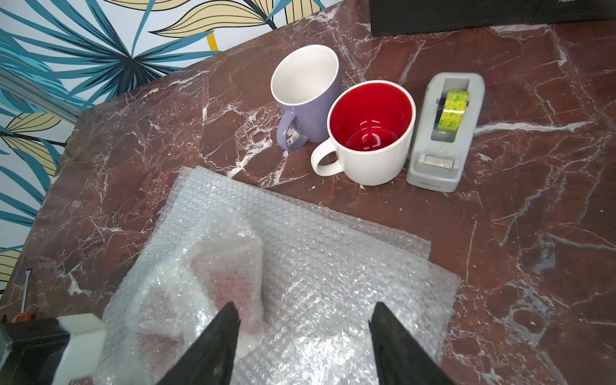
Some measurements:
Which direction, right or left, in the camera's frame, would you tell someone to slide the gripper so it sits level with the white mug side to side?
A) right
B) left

A

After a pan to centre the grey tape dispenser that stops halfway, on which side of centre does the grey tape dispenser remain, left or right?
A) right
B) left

A

